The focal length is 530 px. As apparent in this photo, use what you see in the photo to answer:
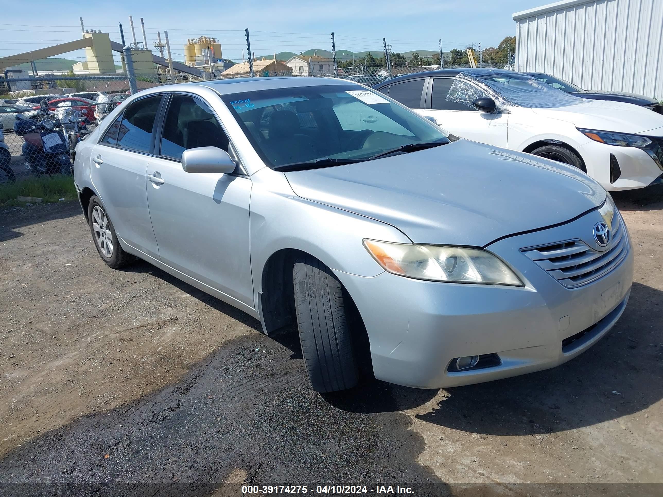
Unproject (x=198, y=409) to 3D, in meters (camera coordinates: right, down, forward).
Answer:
(-0.72, 0.88, 2.89)

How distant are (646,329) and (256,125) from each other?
8.85 ft

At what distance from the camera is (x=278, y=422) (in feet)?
8.91

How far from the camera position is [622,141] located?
541 centimetres

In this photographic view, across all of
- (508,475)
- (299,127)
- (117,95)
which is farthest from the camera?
(117,95)

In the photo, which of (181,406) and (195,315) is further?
(195,315)

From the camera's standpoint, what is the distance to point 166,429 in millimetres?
2738

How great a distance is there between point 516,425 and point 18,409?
8.94 feet

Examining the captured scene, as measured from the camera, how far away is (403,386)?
2.77m

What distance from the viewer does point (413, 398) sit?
2.85 metres

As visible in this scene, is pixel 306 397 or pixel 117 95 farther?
pixel 117 95

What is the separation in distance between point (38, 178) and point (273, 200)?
793 cm

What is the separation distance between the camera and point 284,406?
285 centimetres

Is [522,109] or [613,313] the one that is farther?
[522,109]

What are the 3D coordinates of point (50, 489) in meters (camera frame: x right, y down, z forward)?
(-1.27, 1.09, 2.39)

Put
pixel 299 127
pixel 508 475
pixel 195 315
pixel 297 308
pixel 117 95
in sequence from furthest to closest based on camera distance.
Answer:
pixel 117 95, pixel 195 315, pixel 299 127, pixel 297 308, pixel 508 475

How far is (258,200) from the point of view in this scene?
9.48ft

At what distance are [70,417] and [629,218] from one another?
5.32 meters

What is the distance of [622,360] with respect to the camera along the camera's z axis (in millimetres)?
2973

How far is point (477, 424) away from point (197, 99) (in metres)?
2.65

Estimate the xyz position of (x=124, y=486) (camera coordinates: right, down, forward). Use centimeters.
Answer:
(-92, 106, 237)

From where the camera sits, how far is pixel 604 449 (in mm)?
2340

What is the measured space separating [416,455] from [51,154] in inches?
369
